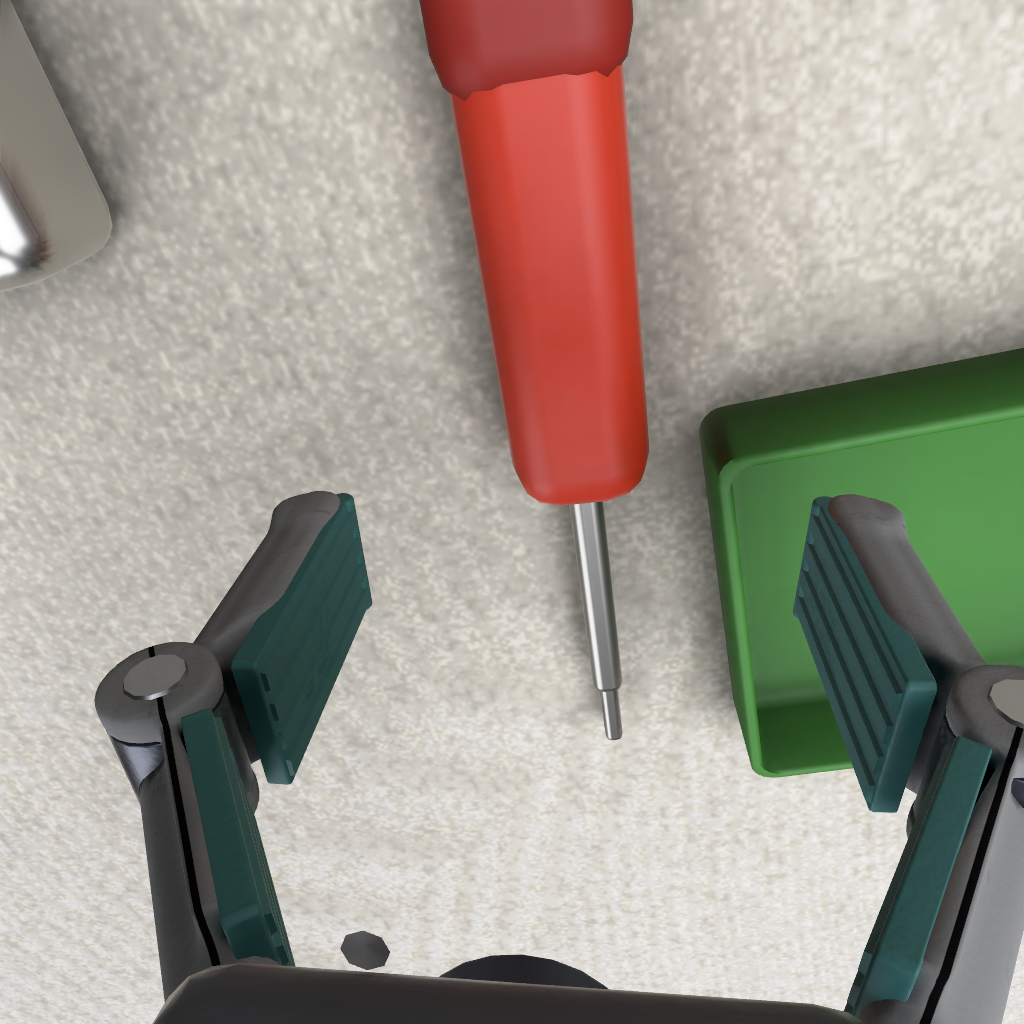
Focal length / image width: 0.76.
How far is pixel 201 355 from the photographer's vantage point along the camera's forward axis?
0.596 ft

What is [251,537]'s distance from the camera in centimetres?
20.8

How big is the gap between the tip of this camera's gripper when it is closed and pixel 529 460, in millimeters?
37

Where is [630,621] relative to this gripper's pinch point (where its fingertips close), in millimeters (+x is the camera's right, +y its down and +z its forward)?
(22, 19, 82)

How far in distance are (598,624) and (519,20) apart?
5.21 inches

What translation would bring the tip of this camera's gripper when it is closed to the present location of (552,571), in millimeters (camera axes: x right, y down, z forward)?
(0, 5, 74)

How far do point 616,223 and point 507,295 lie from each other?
2.3 centimetres

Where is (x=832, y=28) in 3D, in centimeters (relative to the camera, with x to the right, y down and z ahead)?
(5.8, -8.8, 14.3)

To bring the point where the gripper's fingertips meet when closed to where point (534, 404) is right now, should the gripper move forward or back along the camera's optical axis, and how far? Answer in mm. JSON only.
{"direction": "forward", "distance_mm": 22}

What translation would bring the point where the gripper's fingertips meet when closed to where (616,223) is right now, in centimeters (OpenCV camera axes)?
(0.8, -6.2, 0.5)

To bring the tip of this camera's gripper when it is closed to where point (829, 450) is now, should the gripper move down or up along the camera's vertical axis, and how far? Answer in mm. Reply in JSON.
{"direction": "up", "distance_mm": 23}

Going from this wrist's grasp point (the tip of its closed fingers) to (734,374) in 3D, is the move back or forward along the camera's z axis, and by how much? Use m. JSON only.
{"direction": "forward", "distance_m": 0.043}

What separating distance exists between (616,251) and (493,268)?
23 mm

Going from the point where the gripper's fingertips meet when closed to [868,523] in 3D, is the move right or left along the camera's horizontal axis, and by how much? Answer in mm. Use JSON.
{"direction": "right", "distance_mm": 44}

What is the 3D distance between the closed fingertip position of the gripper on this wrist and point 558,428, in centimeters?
3.6

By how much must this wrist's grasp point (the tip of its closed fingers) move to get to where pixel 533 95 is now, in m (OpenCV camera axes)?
(-0.007, -0.078, -0.008)

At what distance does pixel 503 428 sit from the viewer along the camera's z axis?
188mm

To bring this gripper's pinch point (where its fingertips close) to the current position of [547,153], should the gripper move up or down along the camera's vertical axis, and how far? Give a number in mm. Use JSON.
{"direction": "up", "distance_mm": 71}

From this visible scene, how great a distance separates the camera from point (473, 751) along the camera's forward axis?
24.8cm

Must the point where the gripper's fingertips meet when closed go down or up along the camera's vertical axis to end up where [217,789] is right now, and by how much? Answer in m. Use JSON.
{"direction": "down", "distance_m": 0.019}
